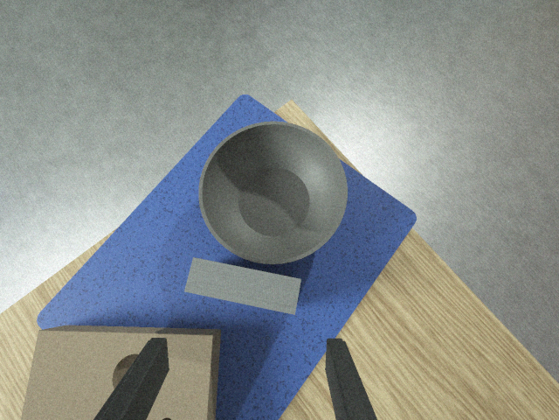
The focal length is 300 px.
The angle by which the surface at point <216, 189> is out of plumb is 35°.
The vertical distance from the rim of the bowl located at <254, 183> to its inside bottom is 0.051 metres.
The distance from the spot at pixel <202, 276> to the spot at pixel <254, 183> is 0.146 metres.
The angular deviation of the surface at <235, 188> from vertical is 57°.
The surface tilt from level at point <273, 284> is 0°.
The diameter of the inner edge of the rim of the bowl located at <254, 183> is 0.156 metres.
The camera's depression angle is 76°.
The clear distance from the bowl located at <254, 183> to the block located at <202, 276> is 0.008 metres.
